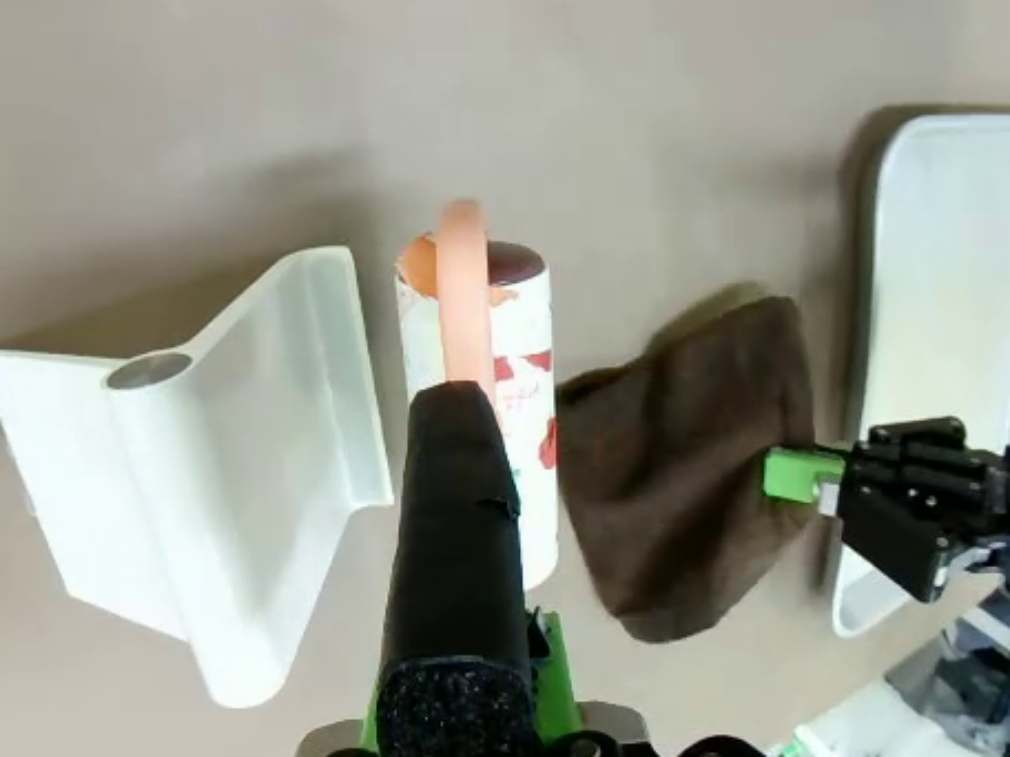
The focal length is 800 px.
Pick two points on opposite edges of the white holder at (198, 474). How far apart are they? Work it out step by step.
True size: about 13.2 cm
Opposite edges: (51, 549), (381, 446)
Size in pixels = sqrt((381 - 51)^2 + (549 - 446)^2) = 346 px
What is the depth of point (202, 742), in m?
0.35
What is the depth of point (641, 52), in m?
0.30
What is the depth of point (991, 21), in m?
0.39
